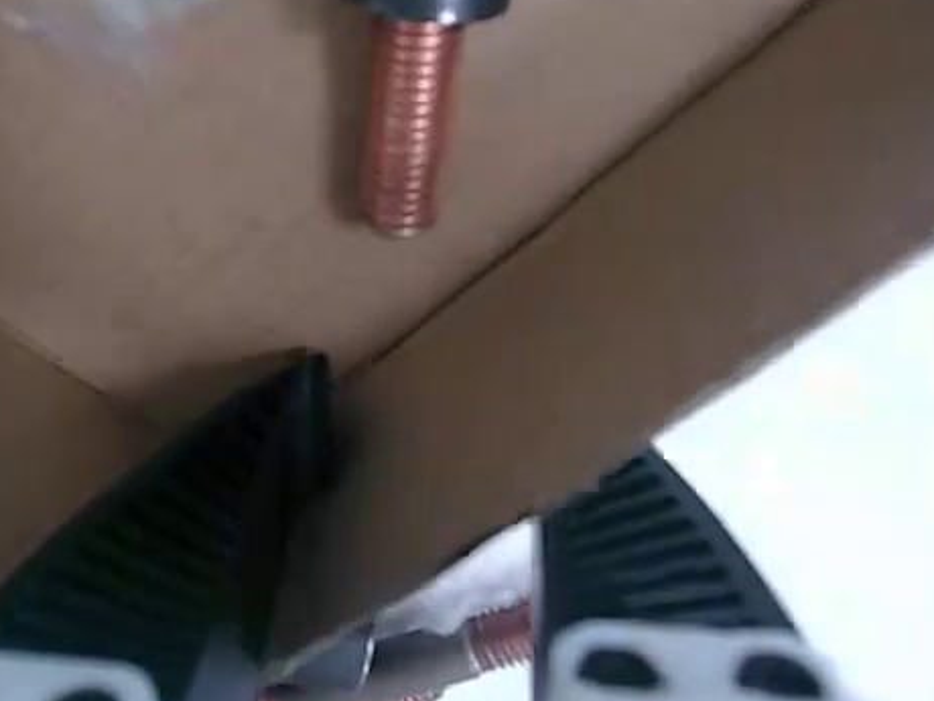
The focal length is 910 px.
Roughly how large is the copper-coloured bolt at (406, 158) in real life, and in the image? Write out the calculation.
Physical size ≈ 2.6 cm
Opposite edges: (400, 237), (419, 22)
Apparent size = √((419 - 400)² + (237 - 22)²) = 216 px
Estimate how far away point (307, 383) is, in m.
0.122
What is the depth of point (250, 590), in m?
0.100
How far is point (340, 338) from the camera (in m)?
0.128
